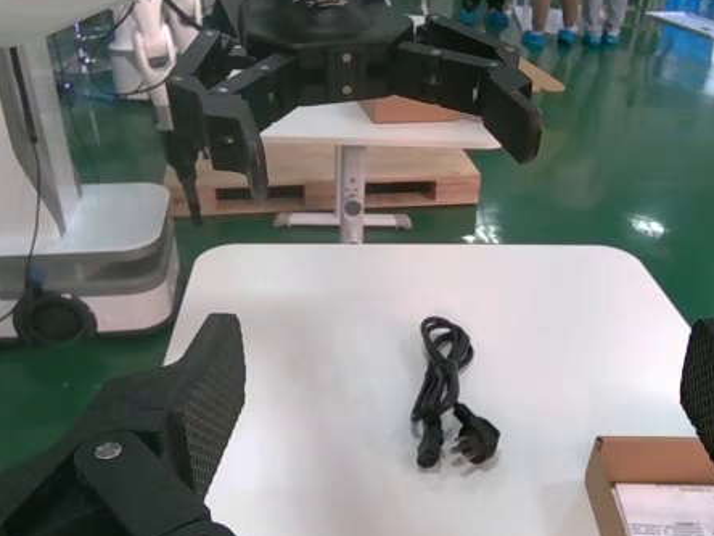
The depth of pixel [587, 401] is sixty-seven centimetres.
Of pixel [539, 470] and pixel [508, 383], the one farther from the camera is pixel [508, 383].
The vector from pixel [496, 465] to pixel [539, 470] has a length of four centimetres.
